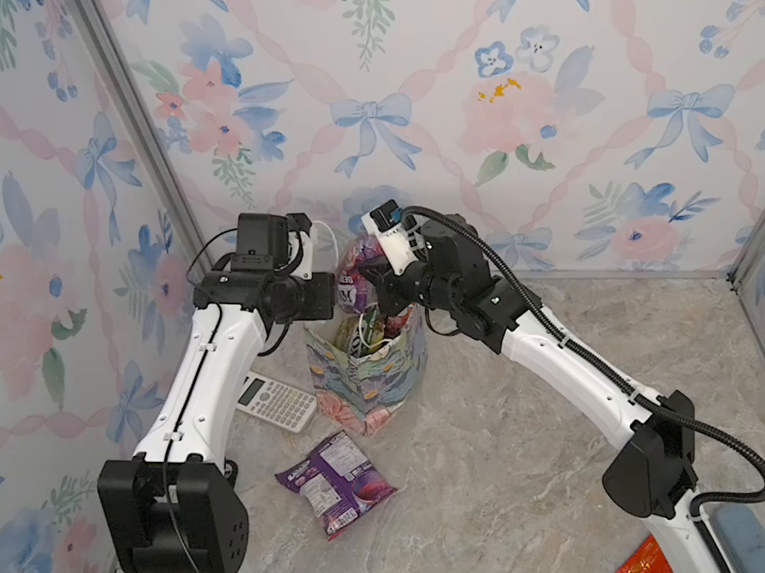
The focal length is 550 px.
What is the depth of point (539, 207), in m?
1.14
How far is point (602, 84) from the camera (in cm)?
94.7
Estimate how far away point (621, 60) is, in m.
0.91
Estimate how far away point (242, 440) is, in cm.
97.6
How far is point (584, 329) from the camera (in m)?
1.14
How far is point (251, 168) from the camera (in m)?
1.06
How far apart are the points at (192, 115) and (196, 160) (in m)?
0.09
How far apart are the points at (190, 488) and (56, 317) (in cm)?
49.0
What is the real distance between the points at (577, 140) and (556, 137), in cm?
4.0
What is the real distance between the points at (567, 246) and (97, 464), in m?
0.99
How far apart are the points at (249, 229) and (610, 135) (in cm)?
69.7
